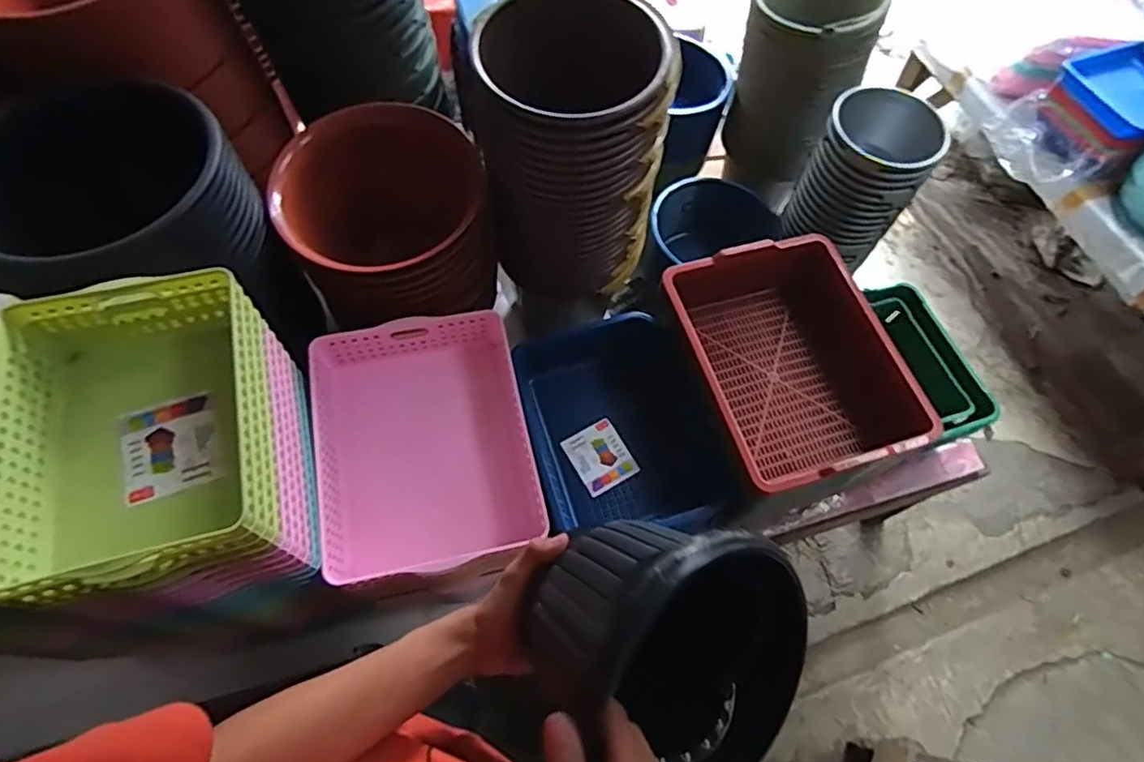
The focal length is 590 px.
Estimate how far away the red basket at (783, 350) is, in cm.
92.3
